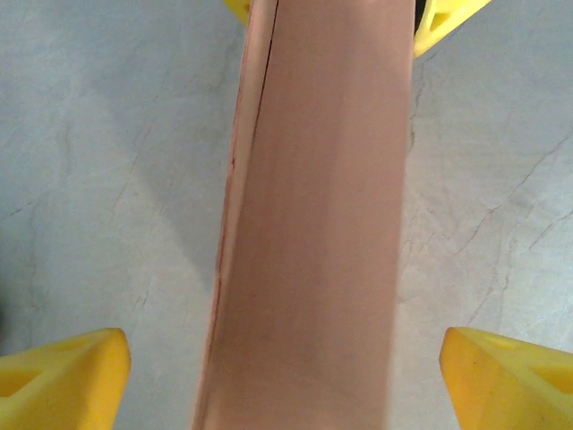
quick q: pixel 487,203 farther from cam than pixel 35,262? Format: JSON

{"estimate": false}

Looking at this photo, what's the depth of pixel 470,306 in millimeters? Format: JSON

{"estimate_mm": 168}

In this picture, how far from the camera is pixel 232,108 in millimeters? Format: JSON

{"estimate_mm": 220}

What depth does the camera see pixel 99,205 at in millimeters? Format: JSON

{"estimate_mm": 220}

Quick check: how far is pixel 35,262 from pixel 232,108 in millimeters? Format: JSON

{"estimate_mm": 157}

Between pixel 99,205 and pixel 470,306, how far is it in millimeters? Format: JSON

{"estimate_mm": 218}

